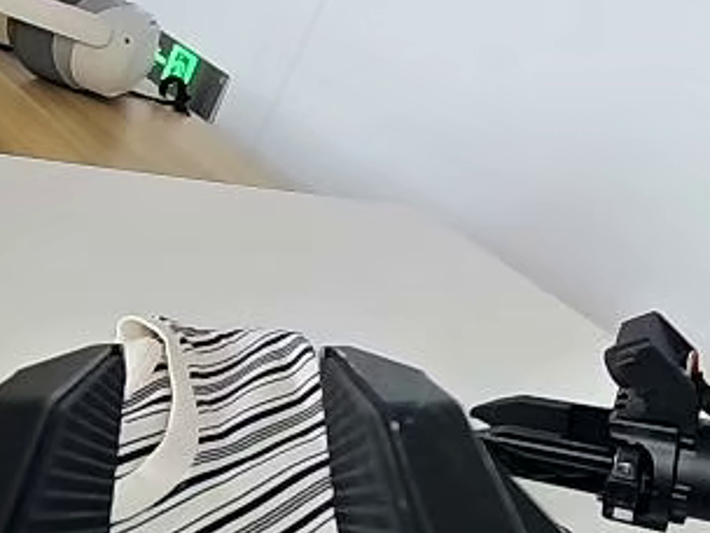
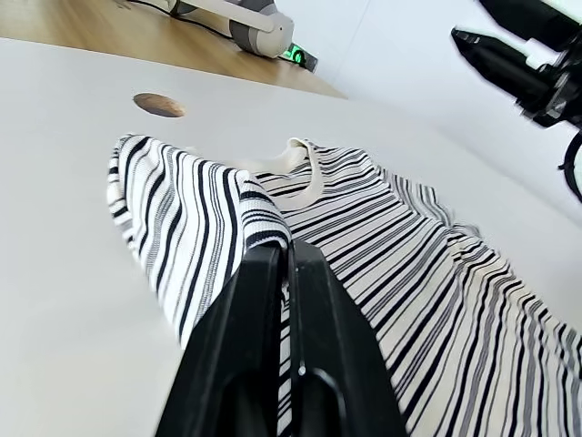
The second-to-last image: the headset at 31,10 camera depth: 59.6 centimetres.
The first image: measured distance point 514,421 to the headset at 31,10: 51.6 centimetres.
